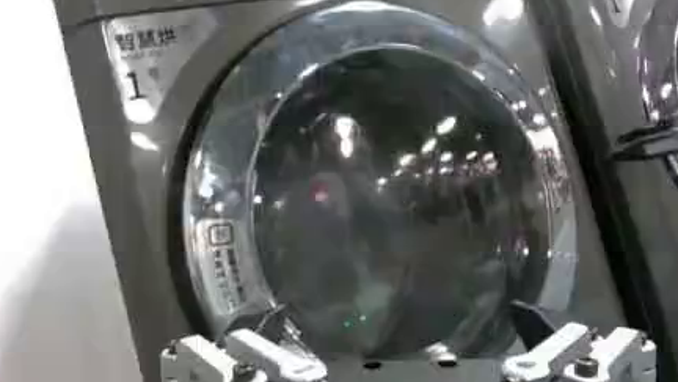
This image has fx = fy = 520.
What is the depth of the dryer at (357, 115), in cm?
74.0
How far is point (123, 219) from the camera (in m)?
0.573
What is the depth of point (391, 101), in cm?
73.6
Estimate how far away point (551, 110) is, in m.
0.819
